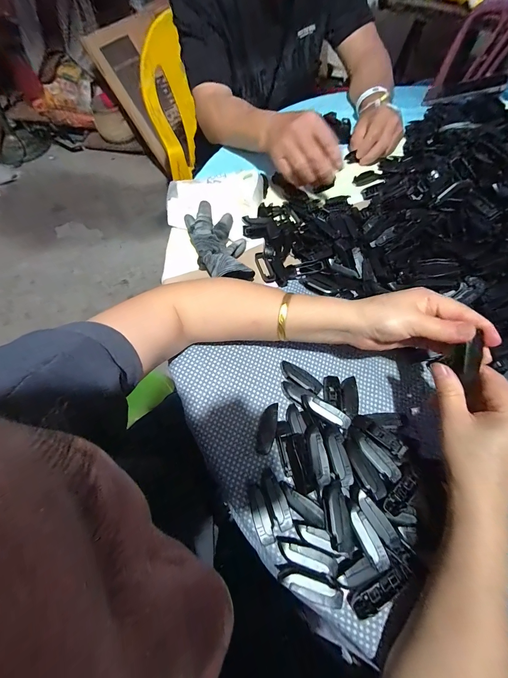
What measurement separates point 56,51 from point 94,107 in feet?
1.04

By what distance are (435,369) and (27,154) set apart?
2724mm

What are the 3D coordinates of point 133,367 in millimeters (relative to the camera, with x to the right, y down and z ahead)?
(-113, 27, 272)

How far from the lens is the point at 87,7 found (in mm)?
1774

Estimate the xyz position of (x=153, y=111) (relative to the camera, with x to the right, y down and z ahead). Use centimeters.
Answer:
(-38.5, -87.2, 110.7)

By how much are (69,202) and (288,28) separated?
1.61 metres

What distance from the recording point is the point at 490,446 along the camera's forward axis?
22.2cm

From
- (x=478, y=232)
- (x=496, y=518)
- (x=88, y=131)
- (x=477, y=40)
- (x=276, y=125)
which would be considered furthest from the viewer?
(x=88, y=131)

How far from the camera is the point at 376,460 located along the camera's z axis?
11.28 inches

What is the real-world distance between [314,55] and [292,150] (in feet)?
1.80

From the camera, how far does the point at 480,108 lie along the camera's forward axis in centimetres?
63.6

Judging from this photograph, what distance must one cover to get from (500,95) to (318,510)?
0.92 metres

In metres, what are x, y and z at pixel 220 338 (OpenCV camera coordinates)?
(-0.041, 0.000, 0.347)

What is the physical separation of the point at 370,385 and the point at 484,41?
178.9 centimetres

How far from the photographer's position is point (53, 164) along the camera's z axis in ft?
6.58

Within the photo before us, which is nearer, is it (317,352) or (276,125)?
(317,352)

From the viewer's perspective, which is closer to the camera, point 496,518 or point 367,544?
point 496,518

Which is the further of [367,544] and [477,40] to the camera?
[477,40]

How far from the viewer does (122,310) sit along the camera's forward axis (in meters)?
0.30

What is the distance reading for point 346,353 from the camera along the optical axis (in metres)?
0.37

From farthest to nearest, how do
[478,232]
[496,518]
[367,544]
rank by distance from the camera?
[478,232] → [367,544] → [496,518]

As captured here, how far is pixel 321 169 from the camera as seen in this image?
43.2cm

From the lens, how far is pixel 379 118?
542 millimetres
